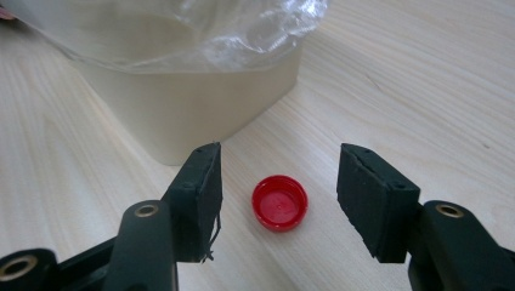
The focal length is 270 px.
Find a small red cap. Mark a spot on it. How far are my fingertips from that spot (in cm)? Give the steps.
Where the fingertips would meet: at (277, 160), depth ≈ 11.2 cm
Small red cap: at (279, 197), depth ≈ 16.3 cm
Forward = object depth - fingertip depth = 16.3 - 11.2 = 5.1 cm
Right of the fingertips ≈ 0.5 cm
Down from the fingertips ≈ 2.6 cm
Straight-line distance = sqrt(forward^2 + right^2 + down^2) = sqrt(5.1^2 + 0.5^2 + 2.6^2) = 5.7 cm
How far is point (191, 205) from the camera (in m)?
0.071
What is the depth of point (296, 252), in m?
0.147
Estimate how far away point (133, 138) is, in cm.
19.6
